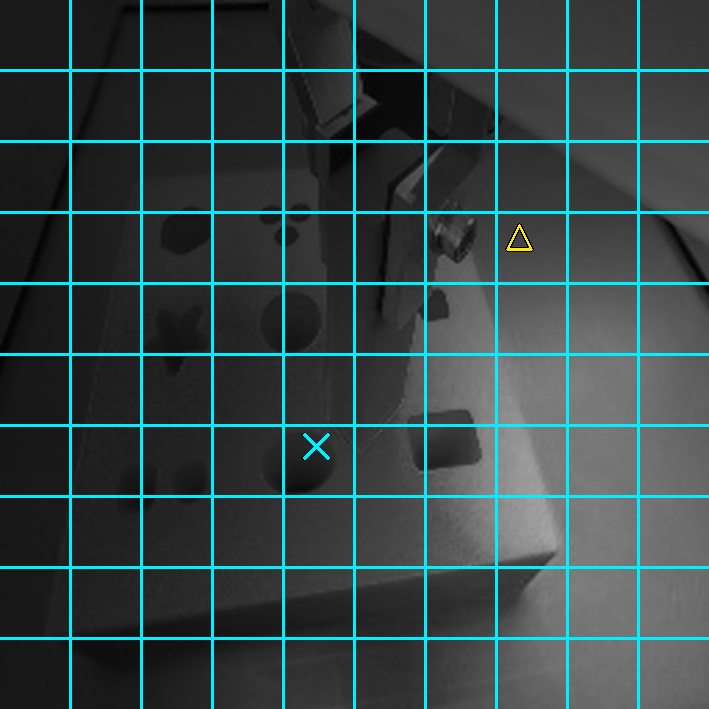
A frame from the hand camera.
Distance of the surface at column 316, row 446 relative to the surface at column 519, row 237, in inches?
approximately 9.6in
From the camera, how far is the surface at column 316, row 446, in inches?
approximately 9.1in
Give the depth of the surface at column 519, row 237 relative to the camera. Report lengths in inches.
approximately 14.6in
